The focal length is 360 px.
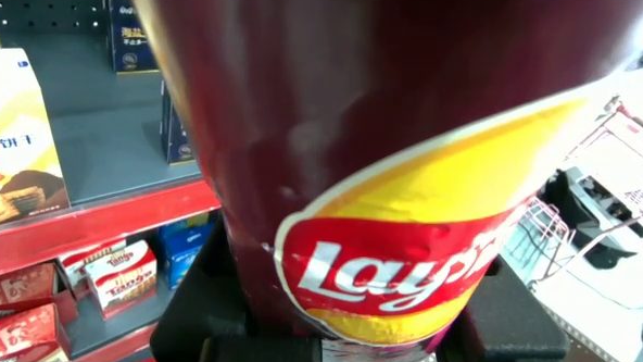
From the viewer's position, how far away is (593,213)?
1797 millimetres

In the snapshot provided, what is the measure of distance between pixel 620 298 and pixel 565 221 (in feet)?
1.350

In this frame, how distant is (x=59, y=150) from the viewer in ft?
1.152

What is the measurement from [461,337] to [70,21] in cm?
57.2

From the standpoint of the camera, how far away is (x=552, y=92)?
0.125ft

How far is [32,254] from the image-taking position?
0.996 ft

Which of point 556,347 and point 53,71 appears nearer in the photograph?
point 556,347

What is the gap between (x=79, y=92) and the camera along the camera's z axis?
1.342ft

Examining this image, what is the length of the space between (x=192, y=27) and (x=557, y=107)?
41 millimetres

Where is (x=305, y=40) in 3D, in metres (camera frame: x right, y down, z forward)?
(-0.002, -0.014, 0.035)

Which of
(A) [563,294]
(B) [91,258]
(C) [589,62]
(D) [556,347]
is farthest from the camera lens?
(A) [563,294]

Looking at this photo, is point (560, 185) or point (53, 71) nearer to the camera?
point (53, 71)

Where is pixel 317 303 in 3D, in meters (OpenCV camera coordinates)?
(-0.001, 0.022, 0.063)

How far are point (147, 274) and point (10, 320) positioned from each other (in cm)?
17.8

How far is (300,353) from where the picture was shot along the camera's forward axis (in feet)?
0.229

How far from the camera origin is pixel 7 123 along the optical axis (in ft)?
0.747

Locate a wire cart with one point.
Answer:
(587,190)

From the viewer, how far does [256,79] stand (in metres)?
0.039
